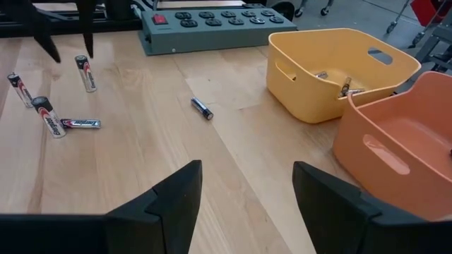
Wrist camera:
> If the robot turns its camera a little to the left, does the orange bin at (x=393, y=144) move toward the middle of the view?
No
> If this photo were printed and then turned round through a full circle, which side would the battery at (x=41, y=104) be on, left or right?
Left
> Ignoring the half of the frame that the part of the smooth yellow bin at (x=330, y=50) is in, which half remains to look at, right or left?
Left
